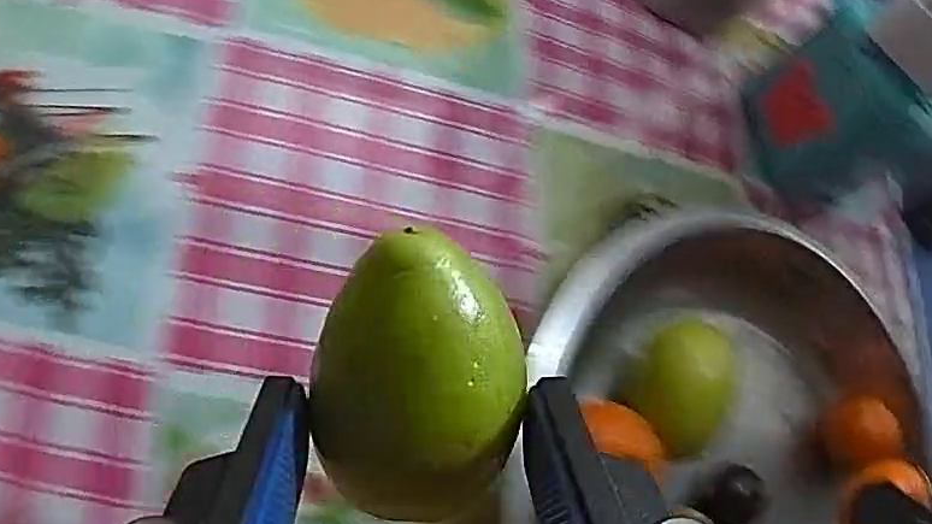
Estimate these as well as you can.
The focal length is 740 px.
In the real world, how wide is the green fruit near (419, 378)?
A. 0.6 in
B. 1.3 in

B

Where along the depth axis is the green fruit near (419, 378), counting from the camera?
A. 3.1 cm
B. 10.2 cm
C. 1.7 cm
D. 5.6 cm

B

